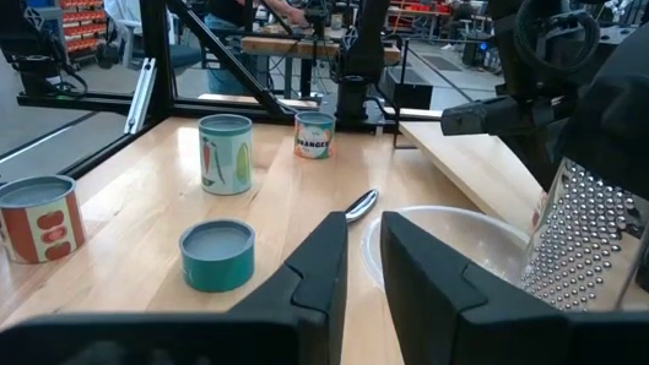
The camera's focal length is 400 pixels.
Q1. Which of the veg can near (226,129) or the small orange-lettered can near (32,202) would a right-to-left scan of the image pass over first?
A1. The veg can.

Q2. Sliding the small orange-lettered can near (32,202) straight sideways out of the frame, which way is the longer trip, left or right?
A2. Right.

